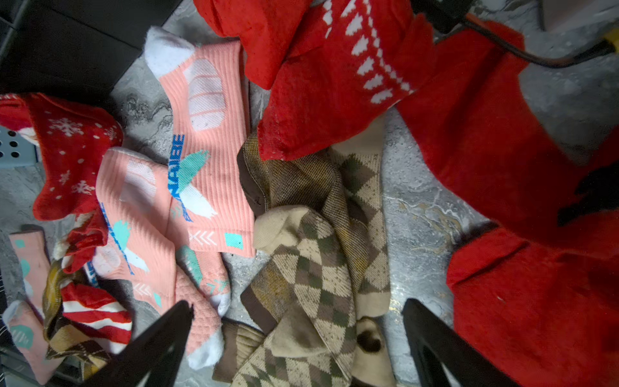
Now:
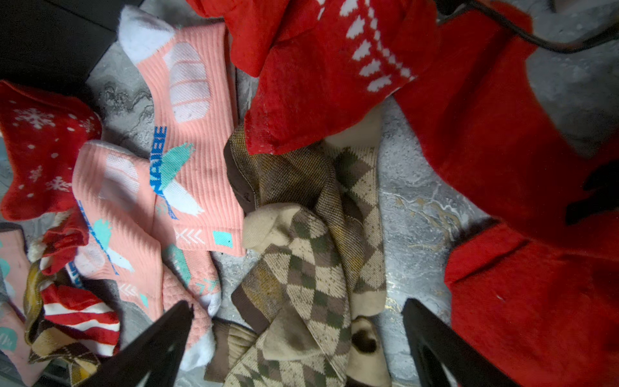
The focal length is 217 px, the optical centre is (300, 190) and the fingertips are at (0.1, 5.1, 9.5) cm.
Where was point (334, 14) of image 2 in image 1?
[340, 34]
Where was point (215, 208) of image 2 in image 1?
[227, 211]
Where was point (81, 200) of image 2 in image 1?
[104, 202]
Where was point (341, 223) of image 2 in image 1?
[346, 225]
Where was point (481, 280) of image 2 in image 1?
[481, 282]
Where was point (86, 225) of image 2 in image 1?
[106, 226]
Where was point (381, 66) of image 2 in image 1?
[384, 80]
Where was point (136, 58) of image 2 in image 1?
[159, 73]
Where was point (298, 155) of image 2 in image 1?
[306, 161]
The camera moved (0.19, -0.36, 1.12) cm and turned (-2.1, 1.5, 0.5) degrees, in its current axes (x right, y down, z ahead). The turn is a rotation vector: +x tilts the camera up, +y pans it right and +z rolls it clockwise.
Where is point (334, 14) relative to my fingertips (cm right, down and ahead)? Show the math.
Match in image 1: (340, 34)
Lens distortion: small
Without the rotation = (340, 34) rotated by (2.1, -1.5, -0.5) degrees = (334, 22)
Parallax in y = 22 - 14 = 8 px, too small to triangulate
Estimated depth: about 15.0 cm
Right of the camera: about 2.3 cm
Down from the camera: about -11.3 cm
Offset = (right, down, depth) - fingertips = (2.3, -11.3, 15.0) - (0.1, 5.1, 9.5) = (2.2, -16.4, 5.5) cm
Would closing now pinch that exact spot? no
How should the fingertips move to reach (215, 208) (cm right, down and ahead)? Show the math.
Match in image 1: (227, 211)
Lens distortion: small
Without the rotation = (227, 211) rotated by (2.1, -1.5, -0.5) degrees = (221, 204)
Parallax in x = 221 - 215 = 6 px, too small to triangulate
Estimated depth: about 20.0 cm
Right of the camera = (x - centre x) * depth / focal length = (215 - 300) * 20.0 / 217 = -7.8 cm
Down from the camera = (y - centre y) * depth / focal length = (208 - 190) * 20.0 / 217 = 1.7 cm
Offset = (right, down, depth) - fingertips = (-7.8, 1.7, 20.0) - (0.1, 5.1, 9.5) = (-7.9, -3.4, 10.5) cm
Would closing now pinch that exact spot? no
